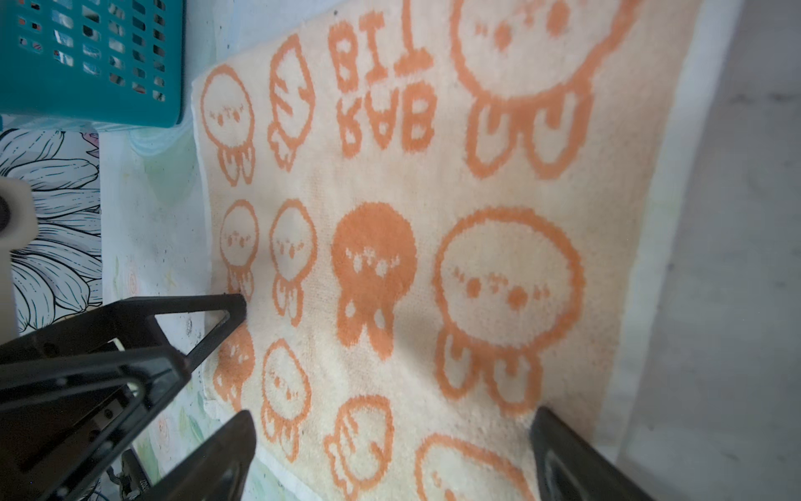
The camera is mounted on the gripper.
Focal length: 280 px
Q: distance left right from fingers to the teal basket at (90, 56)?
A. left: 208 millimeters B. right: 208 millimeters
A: A
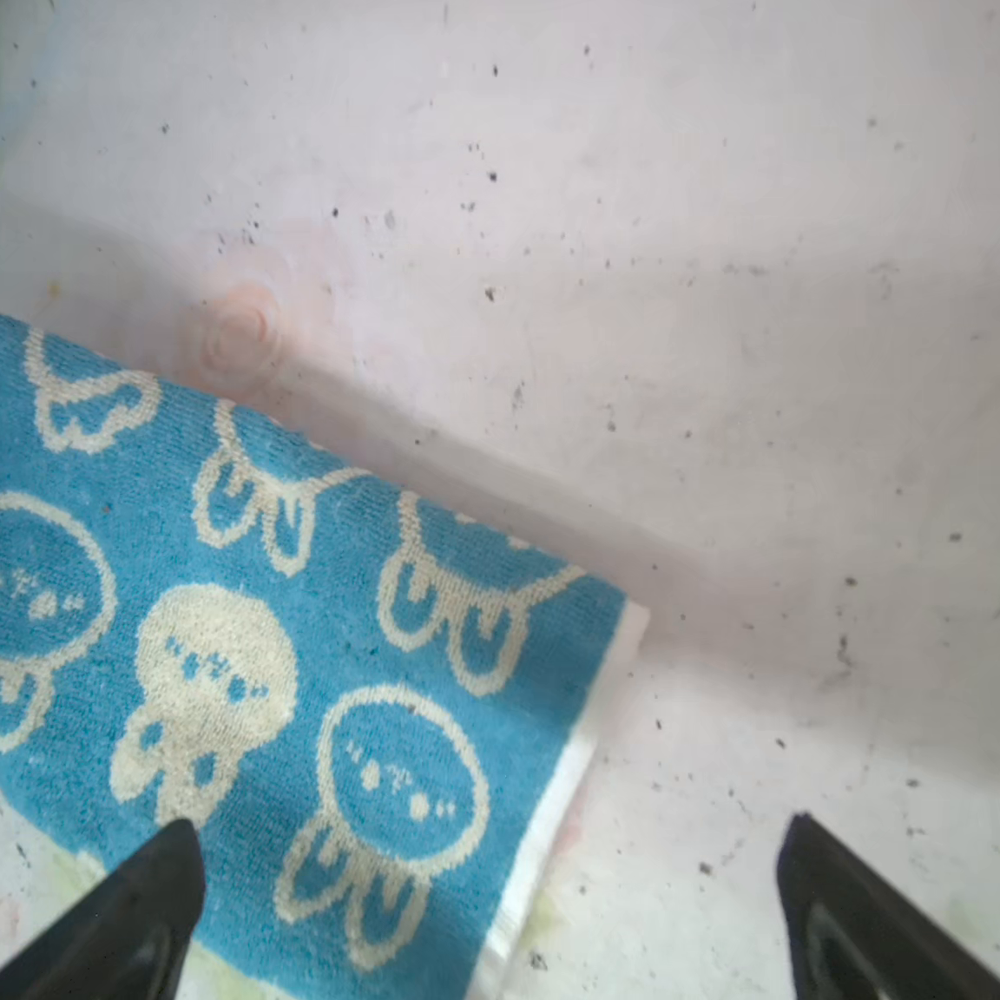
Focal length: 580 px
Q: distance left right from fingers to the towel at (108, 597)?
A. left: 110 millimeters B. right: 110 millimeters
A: A
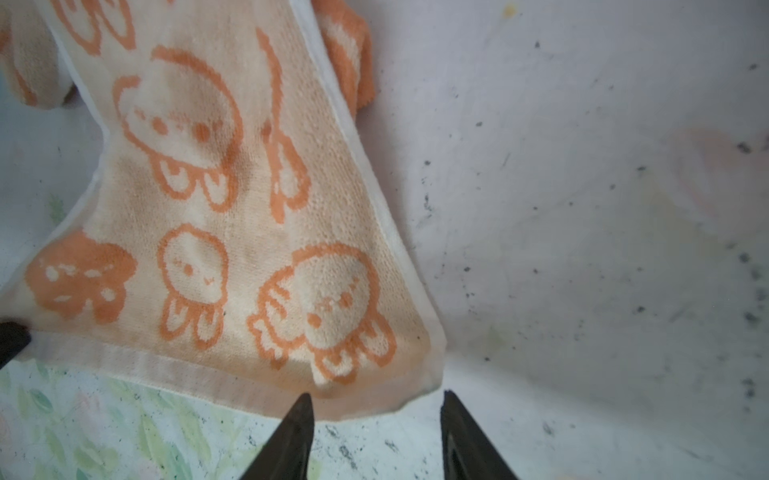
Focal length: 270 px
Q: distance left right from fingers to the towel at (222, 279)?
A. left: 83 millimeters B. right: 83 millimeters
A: A
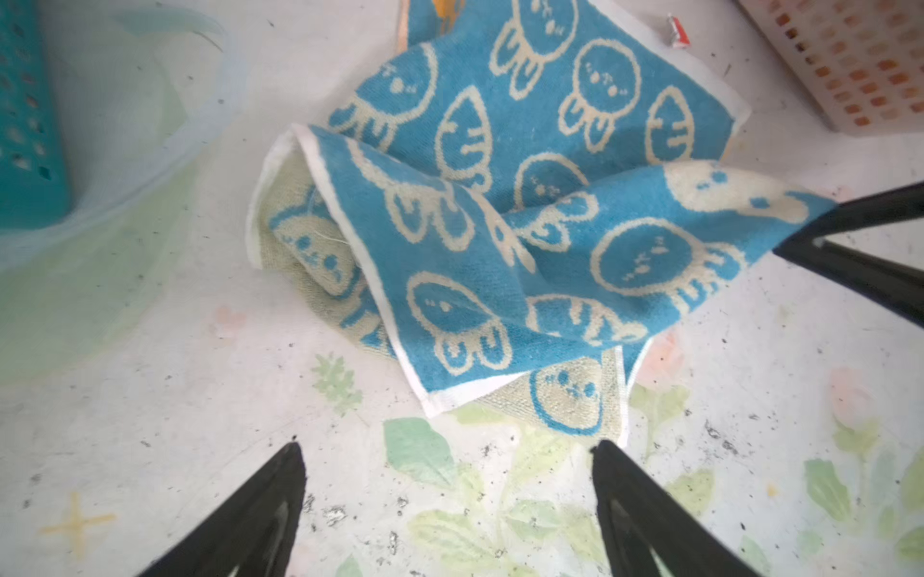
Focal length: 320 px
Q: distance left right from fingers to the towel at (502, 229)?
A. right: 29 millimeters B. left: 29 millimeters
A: A
